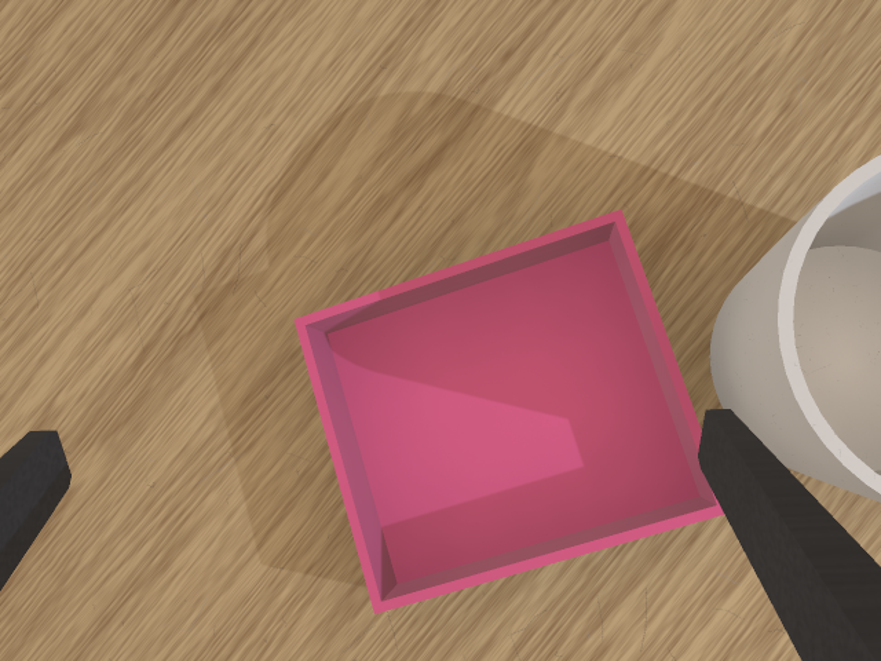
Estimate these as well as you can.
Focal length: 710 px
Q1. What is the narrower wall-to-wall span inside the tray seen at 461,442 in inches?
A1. 4 inches

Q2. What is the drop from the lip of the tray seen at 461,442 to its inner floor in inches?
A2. 1 inch

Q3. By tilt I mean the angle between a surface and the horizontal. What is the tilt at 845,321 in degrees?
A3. 0°

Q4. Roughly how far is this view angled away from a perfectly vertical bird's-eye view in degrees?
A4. 11°

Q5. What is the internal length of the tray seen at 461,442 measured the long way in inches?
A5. 5 inches

